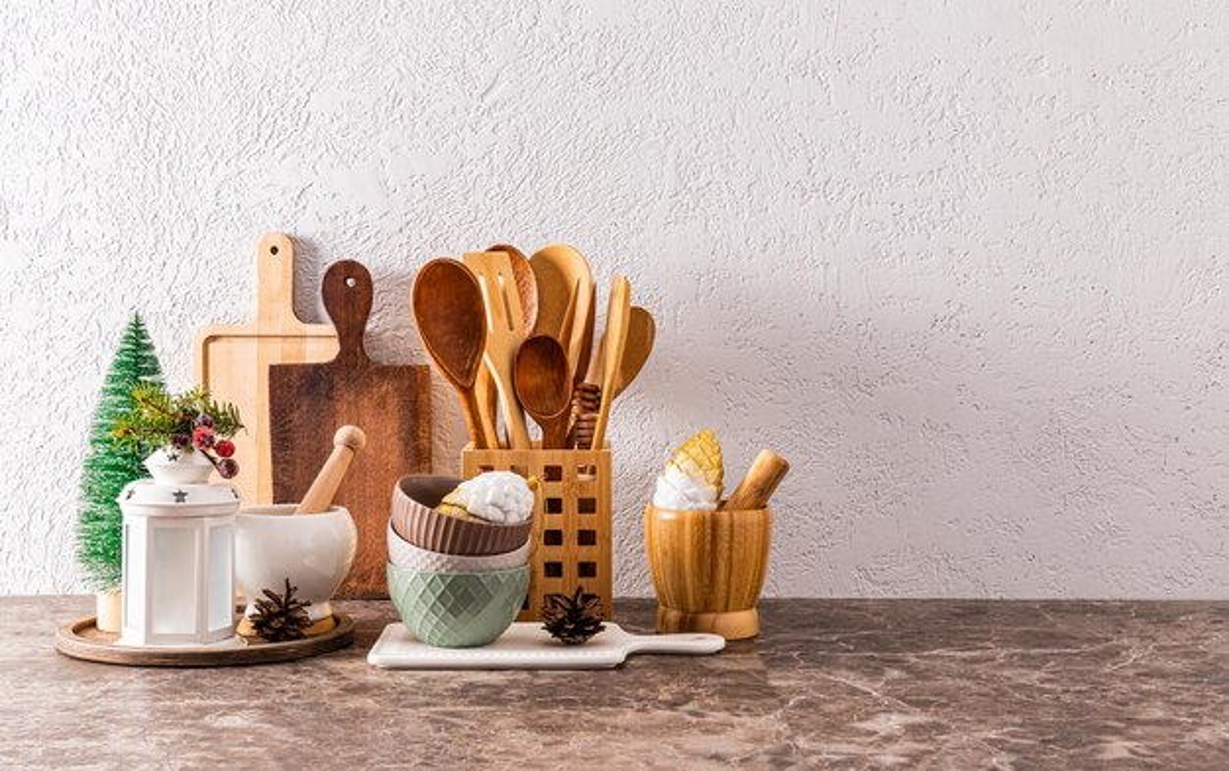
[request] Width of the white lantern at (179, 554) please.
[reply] About 0.11 metres
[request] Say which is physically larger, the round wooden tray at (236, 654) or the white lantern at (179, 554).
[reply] The round wooden tray
